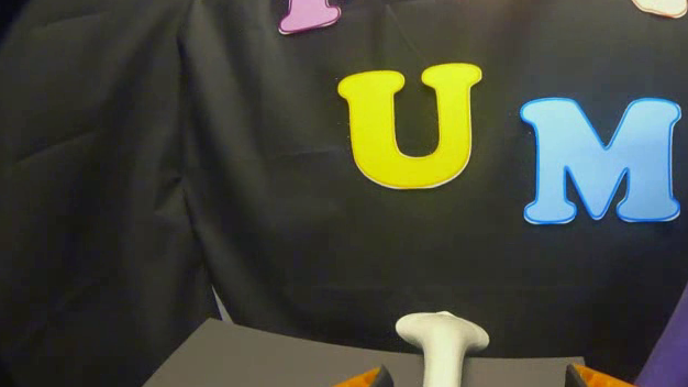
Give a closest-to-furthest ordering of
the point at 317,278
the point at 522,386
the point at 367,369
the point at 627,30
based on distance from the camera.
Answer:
the point at 522,386 → the point at 367,369 → the point at 627,30 → the point at 317,278

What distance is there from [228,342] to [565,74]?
32.43 inches

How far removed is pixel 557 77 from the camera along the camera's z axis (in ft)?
2.034

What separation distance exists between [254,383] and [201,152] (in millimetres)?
693

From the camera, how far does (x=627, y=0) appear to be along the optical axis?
19.81 inches

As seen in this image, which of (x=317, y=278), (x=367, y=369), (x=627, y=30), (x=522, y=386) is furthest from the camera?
(x=317, y=278)

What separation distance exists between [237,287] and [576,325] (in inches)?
35.49

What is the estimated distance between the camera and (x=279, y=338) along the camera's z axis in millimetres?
444

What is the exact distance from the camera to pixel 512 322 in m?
0.758

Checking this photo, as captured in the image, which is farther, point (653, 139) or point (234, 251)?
point (234, 251)

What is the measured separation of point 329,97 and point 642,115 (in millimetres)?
687

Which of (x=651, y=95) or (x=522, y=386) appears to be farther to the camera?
(x=651, y=95)

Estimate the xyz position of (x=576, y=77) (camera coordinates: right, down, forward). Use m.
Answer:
(0.455, -0.296, 0.601)

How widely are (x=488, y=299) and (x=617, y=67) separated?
0.688 m

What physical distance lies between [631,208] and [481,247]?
1.172ft

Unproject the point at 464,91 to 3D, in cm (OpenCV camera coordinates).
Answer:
(24.1, -25.4, 71.3)

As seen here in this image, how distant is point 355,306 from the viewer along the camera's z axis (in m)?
0.894

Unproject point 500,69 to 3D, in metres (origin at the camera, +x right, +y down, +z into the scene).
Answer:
(0.308, -0.311, 0.673)

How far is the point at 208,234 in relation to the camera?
0.922m

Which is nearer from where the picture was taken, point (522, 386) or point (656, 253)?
point (522, 386)

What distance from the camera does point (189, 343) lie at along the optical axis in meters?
0.460

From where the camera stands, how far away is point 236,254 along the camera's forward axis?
0.934 meters

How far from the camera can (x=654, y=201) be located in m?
0.555
